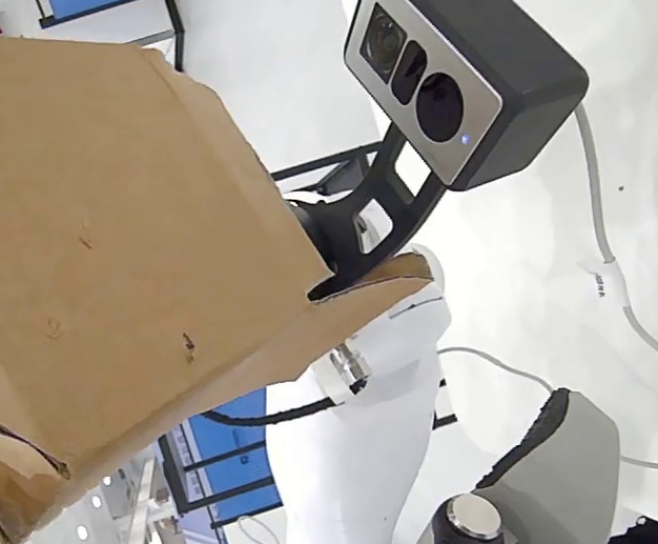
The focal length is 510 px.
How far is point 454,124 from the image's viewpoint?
0.154 m

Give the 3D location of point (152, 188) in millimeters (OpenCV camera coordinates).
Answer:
(-37, -17, 103)

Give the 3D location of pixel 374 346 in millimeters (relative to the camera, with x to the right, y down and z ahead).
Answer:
(22, 41, 278)

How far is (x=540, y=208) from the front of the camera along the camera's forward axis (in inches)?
16.51

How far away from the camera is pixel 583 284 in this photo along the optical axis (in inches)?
15.64

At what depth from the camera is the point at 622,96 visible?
0.335 meters

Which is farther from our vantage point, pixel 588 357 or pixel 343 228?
pixel 588 357

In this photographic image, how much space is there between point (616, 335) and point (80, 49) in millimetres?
379

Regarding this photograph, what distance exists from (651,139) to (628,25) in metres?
0.062

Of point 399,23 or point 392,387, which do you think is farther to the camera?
point 392,387

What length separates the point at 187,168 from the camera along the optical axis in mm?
112

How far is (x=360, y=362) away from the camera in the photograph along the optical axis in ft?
0.897

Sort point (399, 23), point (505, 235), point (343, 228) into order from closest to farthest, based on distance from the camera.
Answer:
point (399, 23) → point (343, 228) → point (505, 235)

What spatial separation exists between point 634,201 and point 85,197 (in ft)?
1.115

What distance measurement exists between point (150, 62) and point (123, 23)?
14.635 ft

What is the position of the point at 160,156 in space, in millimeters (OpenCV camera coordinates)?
(-37, -25, 109)

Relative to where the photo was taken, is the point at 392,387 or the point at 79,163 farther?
the point at 392,387

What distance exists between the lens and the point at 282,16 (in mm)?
2580

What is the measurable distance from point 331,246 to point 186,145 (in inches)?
4.73

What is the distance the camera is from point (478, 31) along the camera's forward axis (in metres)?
0.148

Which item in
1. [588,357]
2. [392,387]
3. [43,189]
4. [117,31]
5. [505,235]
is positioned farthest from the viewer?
[117,31]

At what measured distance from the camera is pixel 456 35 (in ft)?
0.480

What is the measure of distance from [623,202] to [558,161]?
57mm
